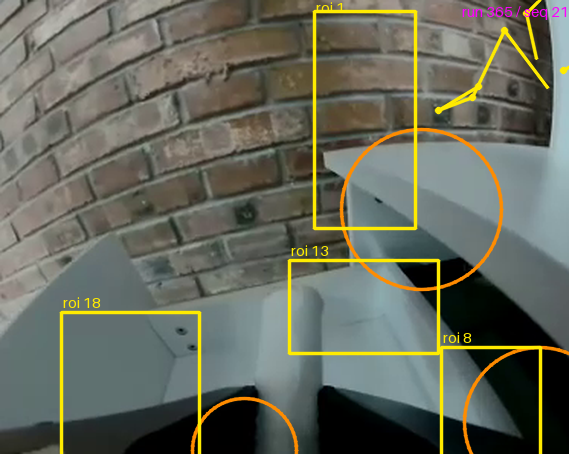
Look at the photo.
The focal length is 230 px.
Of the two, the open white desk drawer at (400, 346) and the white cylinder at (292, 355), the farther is the open white desk drawer.
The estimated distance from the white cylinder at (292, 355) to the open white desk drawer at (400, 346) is 18.5 cm.
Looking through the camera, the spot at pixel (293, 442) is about 7.4 cm away.
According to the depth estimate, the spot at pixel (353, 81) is 31.5 cm from the camera.
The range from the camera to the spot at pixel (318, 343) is 9.4 cm.
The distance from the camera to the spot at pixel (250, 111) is 32.4 cm.
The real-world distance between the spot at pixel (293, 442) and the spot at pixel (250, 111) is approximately 36.4 cm.
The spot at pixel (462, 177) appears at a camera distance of 10.2 cm.
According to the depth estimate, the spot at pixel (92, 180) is 32.9 cm from the camera.
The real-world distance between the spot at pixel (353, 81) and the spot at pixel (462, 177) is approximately 28.3 cm.
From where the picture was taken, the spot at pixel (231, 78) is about 30.5 cm away.
